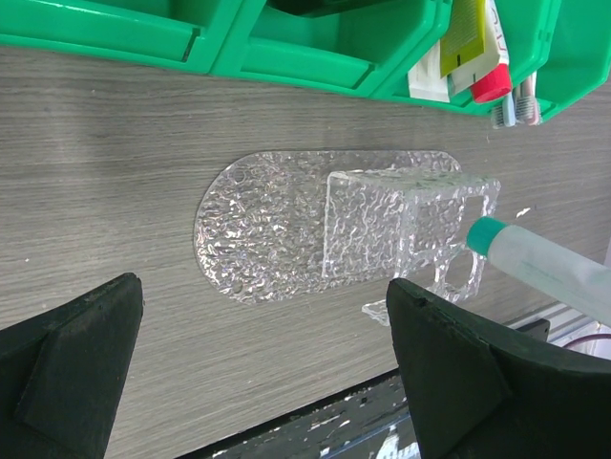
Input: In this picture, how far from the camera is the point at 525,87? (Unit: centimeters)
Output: about 36.5 cm
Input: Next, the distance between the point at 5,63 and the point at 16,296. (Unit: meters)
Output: about 0.127 m
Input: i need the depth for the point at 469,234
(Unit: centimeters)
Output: about 30.9 cm
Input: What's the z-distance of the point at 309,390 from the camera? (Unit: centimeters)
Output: about 38.3 cm
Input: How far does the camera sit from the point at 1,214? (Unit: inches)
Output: about 8.2 in
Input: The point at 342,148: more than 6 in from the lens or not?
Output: yes
